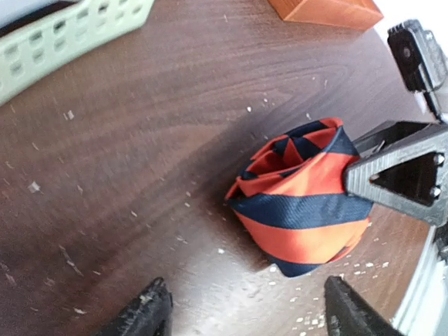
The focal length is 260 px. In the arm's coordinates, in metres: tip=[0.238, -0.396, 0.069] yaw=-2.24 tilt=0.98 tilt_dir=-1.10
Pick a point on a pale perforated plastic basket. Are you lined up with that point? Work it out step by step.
Pale perforated plastic basket: at (116, 9)
Going straight down, the gripper lands at: (196, 281)
Gap right in the image ~ -0.084 m
Gap up in the image ~ 0.144 m
Image right, in the arm's axes = (cos(yaw), sin(yaw)) = (cos(-2.24), sin(-2.24)) = (-0.620, -0.784)
Image up, in the arm's axes = (-sin(yaw), cos(yaw)) = (0.784, -0.620)
Move = gap right * image right + gap up * image up = -0.084 * (-0.620, -0.784) + 0.144 * (0.784, -0.620) = (0.165, -0.023) m
New position = tip + move = (0.238, -0.396) + (0.165, -0.023) = (0.403, -0.419) m
Length of the move = sqrt(0.165**2 + (-0.023)**2) = 0.167 m
Lined up (within 0.02 m)? 0.167 >= 0.02, so no
